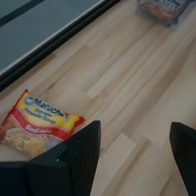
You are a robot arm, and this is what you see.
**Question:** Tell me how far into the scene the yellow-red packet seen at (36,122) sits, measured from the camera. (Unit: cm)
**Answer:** Around 32.3 centimetres

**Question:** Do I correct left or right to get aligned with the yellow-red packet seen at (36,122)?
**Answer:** Left

